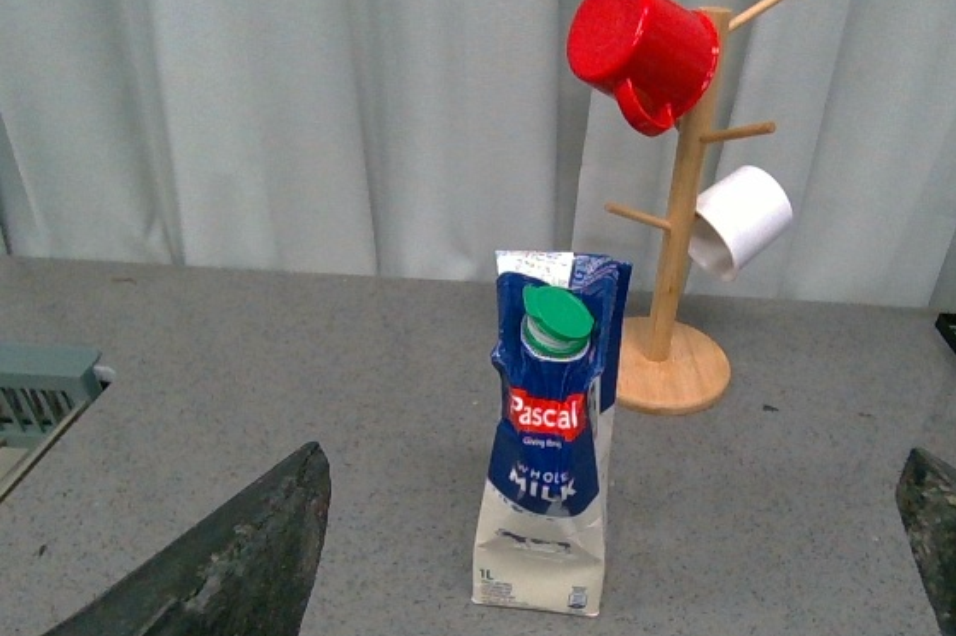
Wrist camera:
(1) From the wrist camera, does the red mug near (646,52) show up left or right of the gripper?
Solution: right
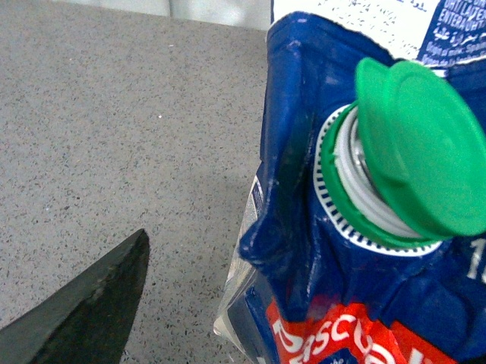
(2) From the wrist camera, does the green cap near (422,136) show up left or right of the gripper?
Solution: right
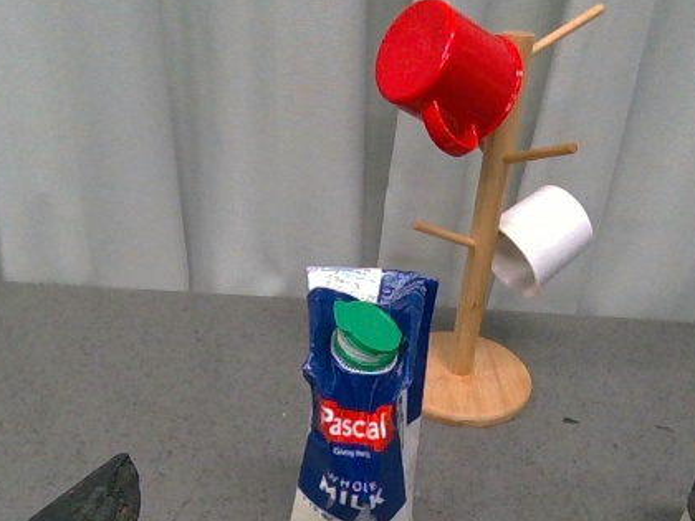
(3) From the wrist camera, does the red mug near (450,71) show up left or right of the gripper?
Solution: right
